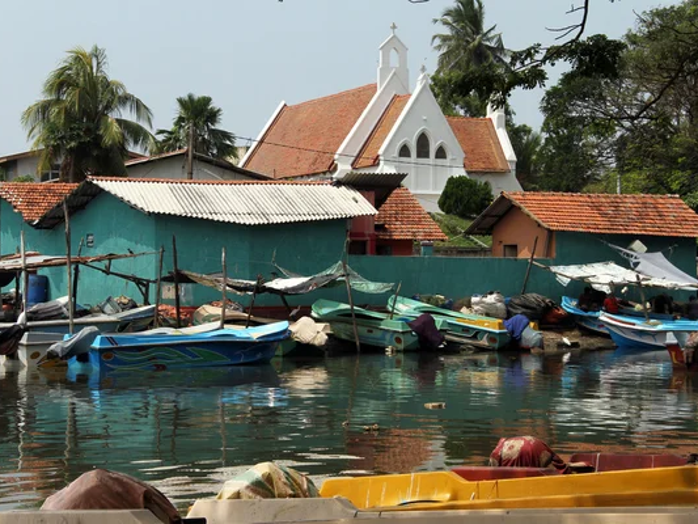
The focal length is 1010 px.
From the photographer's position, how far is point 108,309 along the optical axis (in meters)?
24.7

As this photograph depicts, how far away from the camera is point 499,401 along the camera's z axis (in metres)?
16.9

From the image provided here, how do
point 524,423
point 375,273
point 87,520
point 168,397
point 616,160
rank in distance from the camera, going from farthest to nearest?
point 616,160 → point 375,273 → point 168,397 → point 524,423 → point 87,520

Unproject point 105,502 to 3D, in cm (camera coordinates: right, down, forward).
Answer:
(-151, 149, 626)

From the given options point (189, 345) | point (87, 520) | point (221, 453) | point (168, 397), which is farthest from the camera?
point (189, 345)

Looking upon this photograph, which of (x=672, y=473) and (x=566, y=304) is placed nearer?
(x=672, y=473)

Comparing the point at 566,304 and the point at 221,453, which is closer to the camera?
the point at 221,453

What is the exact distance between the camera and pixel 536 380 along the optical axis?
66.1ft

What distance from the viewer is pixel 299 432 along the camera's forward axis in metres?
13.7

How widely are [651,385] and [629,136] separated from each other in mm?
26545

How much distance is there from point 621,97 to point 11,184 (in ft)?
82.3

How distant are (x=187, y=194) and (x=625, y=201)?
48.1ft

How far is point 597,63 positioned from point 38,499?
7258 millimetres

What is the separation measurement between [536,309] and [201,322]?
9632mm

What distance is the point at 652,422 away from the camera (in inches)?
585

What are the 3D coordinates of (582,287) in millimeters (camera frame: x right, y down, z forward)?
(7132, 781, 30980)

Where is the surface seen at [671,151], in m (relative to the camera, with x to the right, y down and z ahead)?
(12.83, -4.41, 40.36)

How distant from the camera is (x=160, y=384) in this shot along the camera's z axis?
19089mm

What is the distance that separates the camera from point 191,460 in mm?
11716

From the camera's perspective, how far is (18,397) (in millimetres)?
17373

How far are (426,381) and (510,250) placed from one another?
14.8 metres

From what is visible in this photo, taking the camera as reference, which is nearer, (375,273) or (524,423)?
(524,423)

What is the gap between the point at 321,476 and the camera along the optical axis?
10.6 metres
